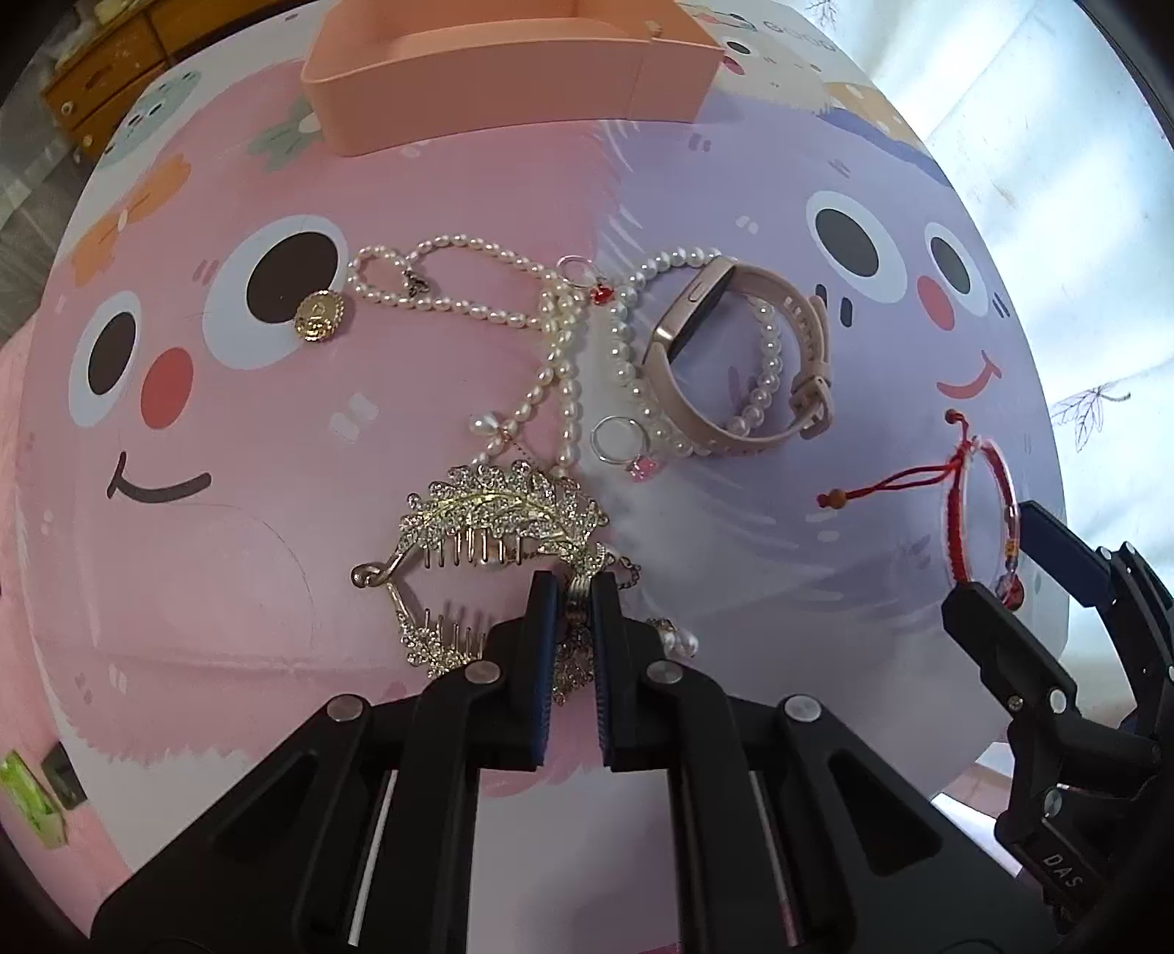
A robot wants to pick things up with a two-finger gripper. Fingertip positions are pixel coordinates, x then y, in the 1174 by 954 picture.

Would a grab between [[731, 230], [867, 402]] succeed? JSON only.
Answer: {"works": false, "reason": "slips"}

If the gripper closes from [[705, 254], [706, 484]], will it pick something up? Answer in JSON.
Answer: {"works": true}

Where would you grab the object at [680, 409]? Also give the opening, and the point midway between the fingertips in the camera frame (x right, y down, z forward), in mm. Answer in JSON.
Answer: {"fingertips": [[655, 275], [814, 469]], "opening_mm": 88, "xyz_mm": [55, -31, 144]}

